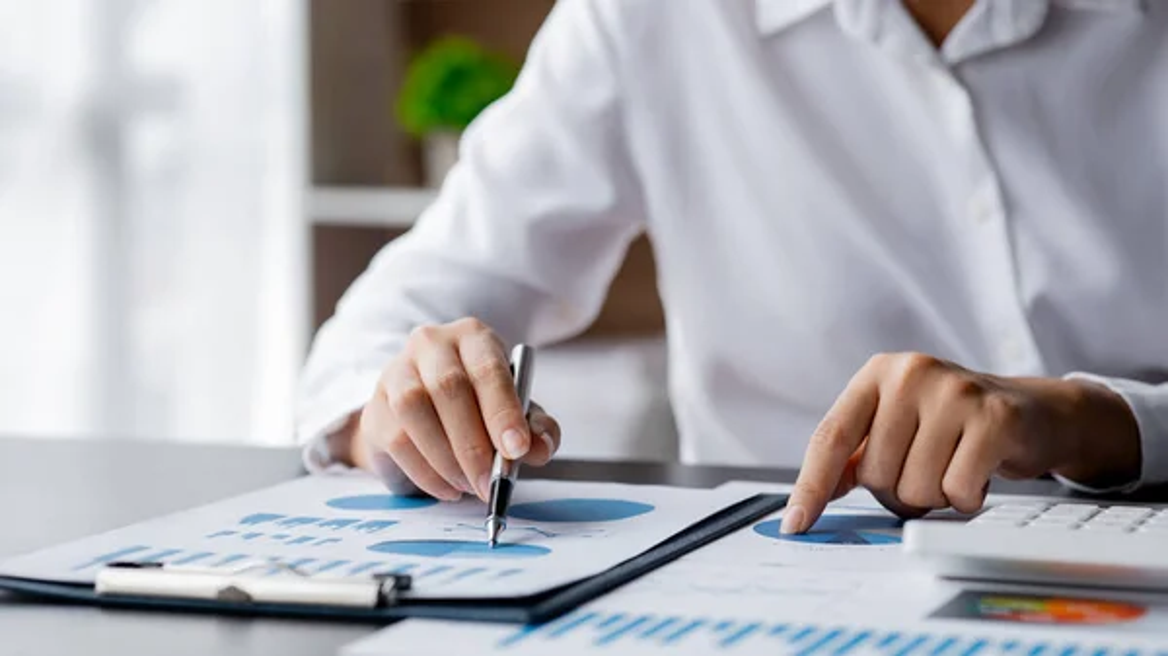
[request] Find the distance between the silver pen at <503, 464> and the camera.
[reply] Looks like 144.7 centimetres.
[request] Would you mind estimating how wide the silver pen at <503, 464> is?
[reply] The silver pen at <503, 464>: about 1.3 centimetres.
